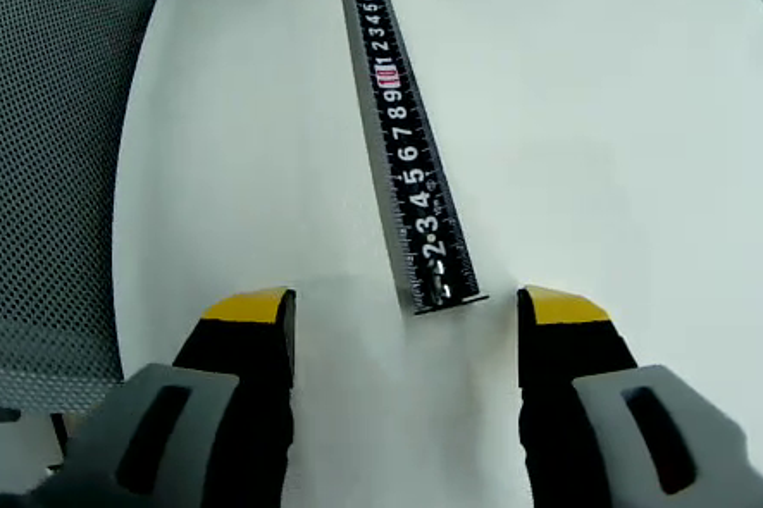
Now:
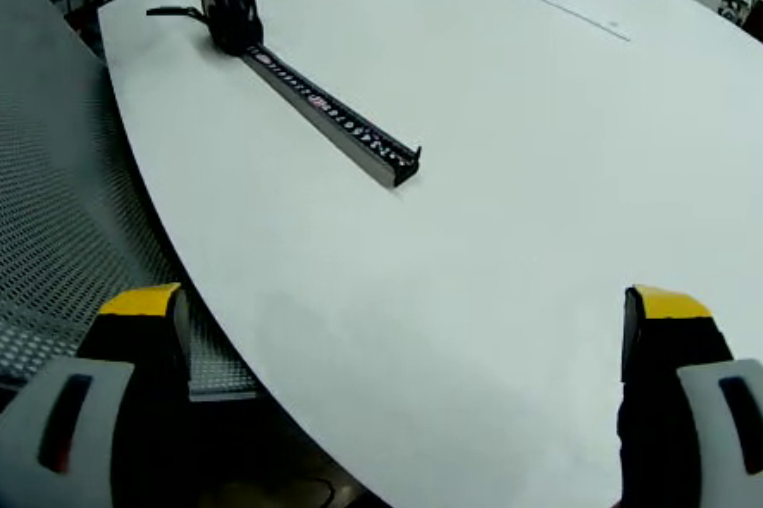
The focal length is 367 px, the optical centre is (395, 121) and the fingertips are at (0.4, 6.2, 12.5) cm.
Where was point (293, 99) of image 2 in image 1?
[357, 52]
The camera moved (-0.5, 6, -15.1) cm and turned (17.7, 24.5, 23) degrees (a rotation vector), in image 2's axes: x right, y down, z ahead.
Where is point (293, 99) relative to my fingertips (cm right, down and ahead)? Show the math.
Same point in image 1: (357, 52)
Lens distortion: small
Without the rotation = (357, 52) rotated by (-17.7, -24.5, -23) degrees = (178, 222)
Parallax in y = 222 - 99 = 123 px
Pixels from centre = 222 - 121 = 101 px
Depth = (focal length * move down - pixels from centre * move ahead) / parallax = (367 * 6 - 101 * (-15.1)) / 123 = (2202 - (-1525.1)) / 123 = 3727.1 / 123 = 30.3 cm
Right of the camera ≈ -8.7 cm
Down from the camera ≈ -1.9 cm
From the fingertips = (right, down, depth) - fingertips = (-8.7, -1.9, 30.3) - (0.4, 6.2, 12.5) = (-9.1, -8.1, 17.8) cm
Between the fingers? no
